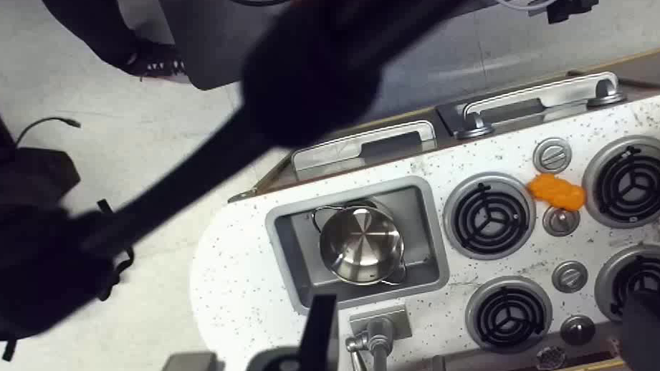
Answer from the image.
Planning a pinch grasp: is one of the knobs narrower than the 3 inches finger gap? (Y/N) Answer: Y.
